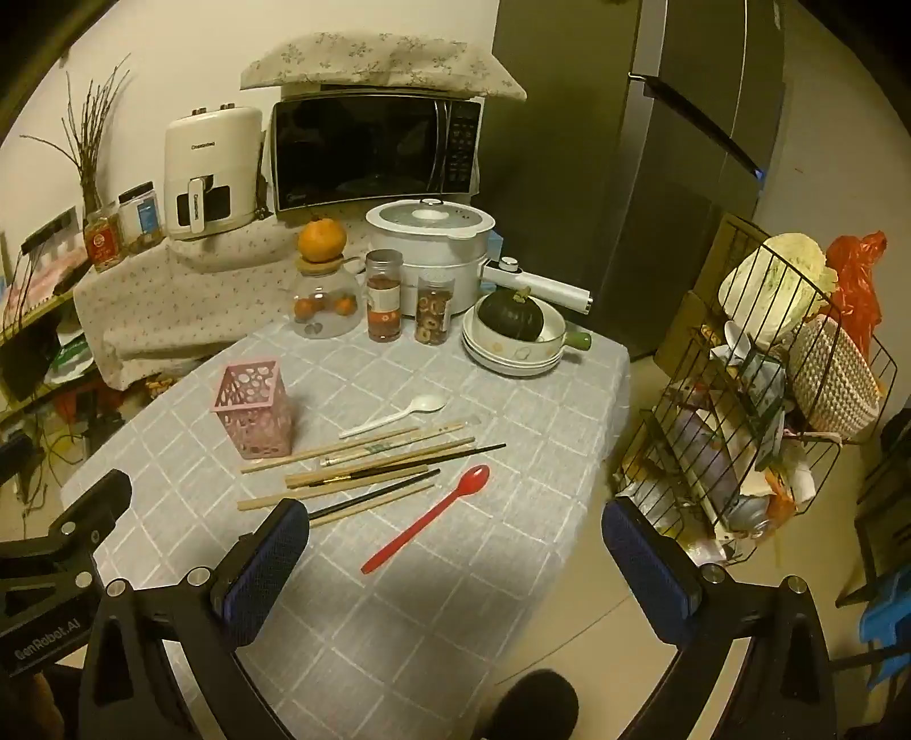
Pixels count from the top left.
The breadth of the green squash seen at (507,312) is about 10.0 cm.
Weighing the pink holder seen at (251,407) against the green squash seen at (507,312) for camera distance, the nearer is the pink holder.
Between the red spoon seen at (476,476) and the white spoon seen at (425,404), the one lying at greater depth is the white spoon.
